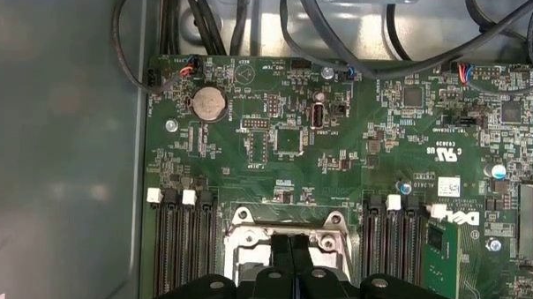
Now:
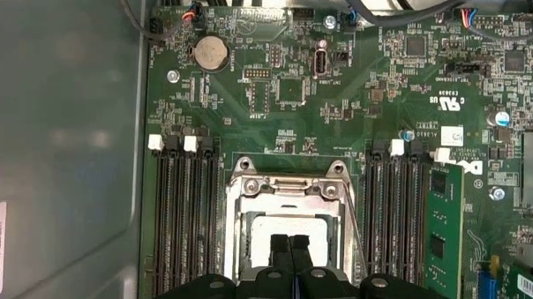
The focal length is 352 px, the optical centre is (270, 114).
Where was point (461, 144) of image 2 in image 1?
[457, 194]
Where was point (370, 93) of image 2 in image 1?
[367, 144]
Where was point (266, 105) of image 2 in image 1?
[264, 155]
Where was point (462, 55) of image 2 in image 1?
[459, 105]
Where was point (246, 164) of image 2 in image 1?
[244, 214]
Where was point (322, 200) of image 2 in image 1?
[319, 252]
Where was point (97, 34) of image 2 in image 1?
[95, 99]
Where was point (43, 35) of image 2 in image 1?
[41, 118]
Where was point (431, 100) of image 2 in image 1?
[429, 150]
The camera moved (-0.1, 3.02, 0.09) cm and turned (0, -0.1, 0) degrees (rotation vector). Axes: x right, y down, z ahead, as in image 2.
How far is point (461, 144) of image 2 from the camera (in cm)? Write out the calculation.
Match in image 1: (457, 194)
Lens distortion: small
Without the rotation = (457, 194) rotated by (0, 0.1, 0) degrees = (458, 194)
Shift in y = 194 − 144 = 50 px
Pixels from centre = 194 − 114 = 80 px
Depth = (focal length × move down − pixels from centre × move ahead) ÷ shift = (352 × 3.02 − 80 × 0.09) ÷ 50 = (1063.04 − 7.2) ÷ 50 = 1055.84 ÷ 50 = 21.1 cm
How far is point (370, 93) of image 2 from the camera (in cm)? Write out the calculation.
Match in image 1: (367, 144)
Lens distortion: small
Without the rotation = (367, 144) rotated by (0, 0.1, 0) degrees = (368, 144)
Shift in y = 144 − 93 = 51 px
Pixels from centre = 144 − 114 = 30 px
Depth = (focal length × move down − pixels from centre × move ahead) ÷ shift = (352 × 3.02 − 30 × 0.09) ÷ 51 = (1063.04 − 2.7) ÷ 51 = 1060.34 ÷ 51 = 20.8 cm
